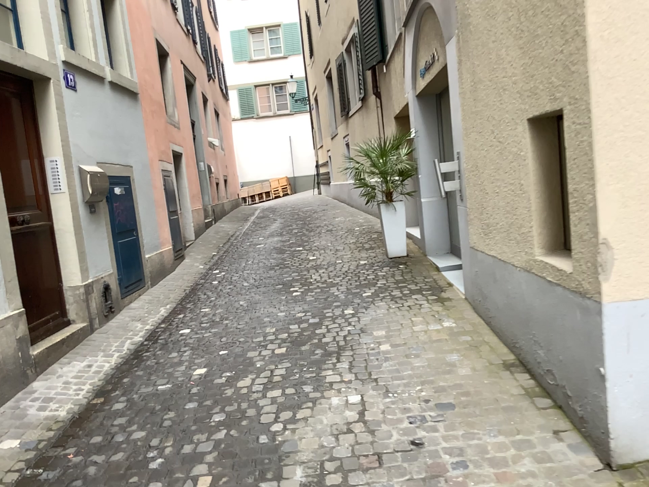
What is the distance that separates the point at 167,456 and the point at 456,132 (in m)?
3.15

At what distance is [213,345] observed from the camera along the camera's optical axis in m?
4.32

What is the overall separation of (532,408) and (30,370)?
3.29 metres

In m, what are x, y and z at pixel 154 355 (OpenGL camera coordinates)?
(-1.29, -0.88, -4.23)

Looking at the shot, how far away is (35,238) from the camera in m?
4.32

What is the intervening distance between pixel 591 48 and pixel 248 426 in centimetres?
243

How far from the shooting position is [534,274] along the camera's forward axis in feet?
9.34

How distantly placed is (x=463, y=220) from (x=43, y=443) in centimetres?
333

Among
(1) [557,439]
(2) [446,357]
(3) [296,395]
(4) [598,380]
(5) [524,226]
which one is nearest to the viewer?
(4) [598,380]

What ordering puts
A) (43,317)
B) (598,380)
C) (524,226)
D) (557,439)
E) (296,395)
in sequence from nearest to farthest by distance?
(598,380), (557,439), (524,226), (296,395), (43,317)

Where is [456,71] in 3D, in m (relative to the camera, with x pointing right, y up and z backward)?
(1.05, 1.32, -4.10)

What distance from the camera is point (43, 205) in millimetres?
4461

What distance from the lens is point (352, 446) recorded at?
2.64 m

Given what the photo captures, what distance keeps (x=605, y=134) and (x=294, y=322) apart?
120 inches

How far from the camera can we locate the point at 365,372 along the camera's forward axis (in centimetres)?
346

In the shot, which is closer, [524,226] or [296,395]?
[524,226]

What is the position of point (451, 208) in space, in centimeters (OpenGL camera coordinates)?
(117, 32, -477)

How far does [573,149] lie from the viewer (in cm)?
228

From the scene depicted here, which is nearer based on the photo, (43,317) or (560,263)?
(560,263)

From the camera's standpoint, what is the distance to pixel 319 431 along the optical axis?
2816 mm

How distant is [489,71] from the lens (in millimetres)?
3340

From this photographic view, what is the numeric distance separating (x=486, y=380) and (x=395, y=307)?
1.60m

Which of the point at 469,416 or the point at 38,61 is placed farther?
the point at 38,61
